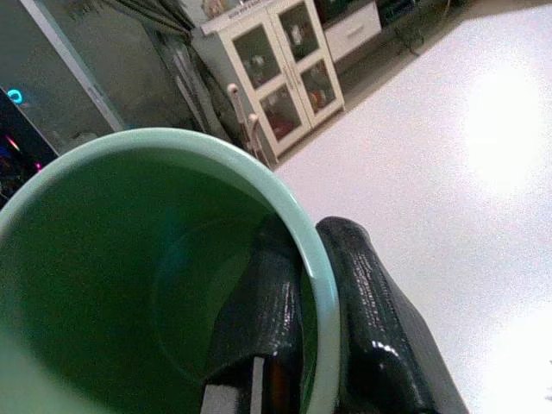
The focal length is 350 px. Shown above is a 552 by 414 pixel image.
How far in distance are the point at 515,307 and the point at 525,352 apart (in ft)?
0.122

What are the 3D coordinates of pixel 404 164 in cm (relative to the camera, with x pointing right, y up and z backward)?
(17.1, 6.1, -47.7)

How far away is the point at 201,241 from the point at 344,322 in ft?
0.284

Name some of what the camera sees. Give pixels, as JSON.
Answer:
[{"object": "green cup", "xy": [130, 285]}]

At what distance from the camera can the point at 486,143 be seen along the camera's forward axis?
441mm

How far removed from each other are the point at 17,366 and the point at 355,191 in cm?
42.5

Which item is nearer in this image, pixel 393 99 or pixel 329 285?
pixel 329 285

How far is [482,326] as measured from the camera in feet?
0.878

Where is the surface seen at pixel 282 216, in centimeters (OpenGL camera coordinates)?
(0.1, -0.1, -7.1)

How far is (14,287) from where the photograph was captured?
89mm

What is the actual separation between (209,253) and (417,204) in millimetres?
328

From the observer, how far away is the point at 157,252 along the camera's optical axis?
13.4 centimetres

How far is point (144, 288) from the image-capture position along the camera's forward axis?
0.133 meters

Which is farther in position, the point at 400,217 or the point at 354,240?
the point at 400,217

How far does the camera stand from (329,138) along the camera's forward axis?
63.3 cm

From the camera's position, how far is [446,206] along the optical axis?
0.384 m

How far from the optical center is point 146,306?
13.2 cm

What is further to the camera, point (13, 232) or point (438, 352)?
point (13, 232)
